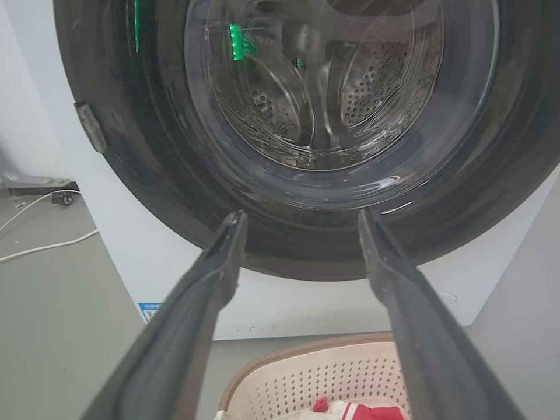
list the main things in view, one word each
Washer, basket, clothes, cable, gripper
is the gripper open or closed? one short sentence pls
The gripper is open.
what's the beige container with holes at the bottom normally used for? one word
Laundry
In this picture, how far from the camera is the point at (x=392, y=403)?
43.3 centimeters
